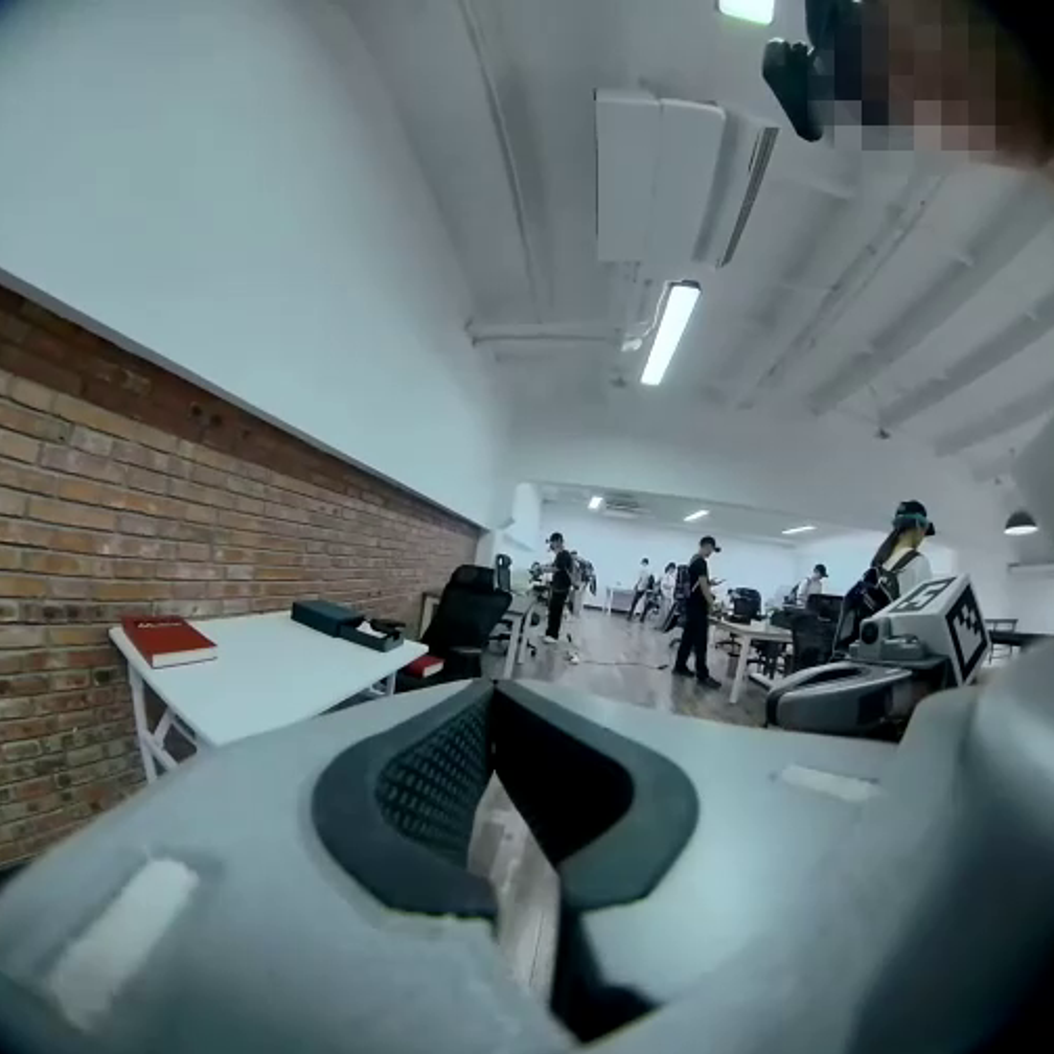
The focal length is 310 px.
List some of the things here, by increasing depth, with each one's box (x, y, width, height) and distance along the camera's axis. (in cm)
ceiling light: [642, 282, 59, 103]; 152.4 cm
black office chair: [395, 565, 117, 125]; 202.0 cm
black office chair: [728, 588, 35, 35]; 383.0 cm
white ceiling air conditioner: [600, 498, 42, 21]; 507.2 cm

